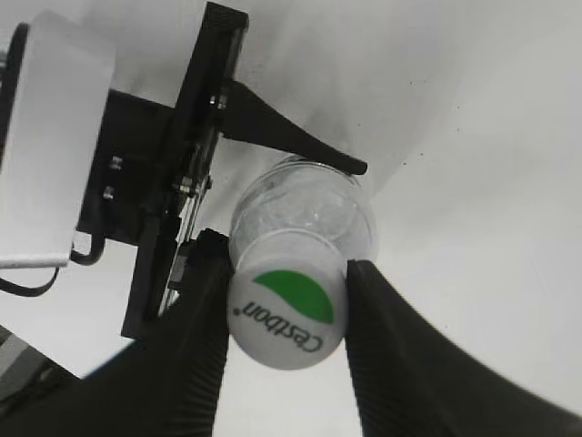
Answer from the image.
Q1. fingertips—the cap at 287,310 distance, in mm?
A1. About 12 millimeters from the cap at 287,310.

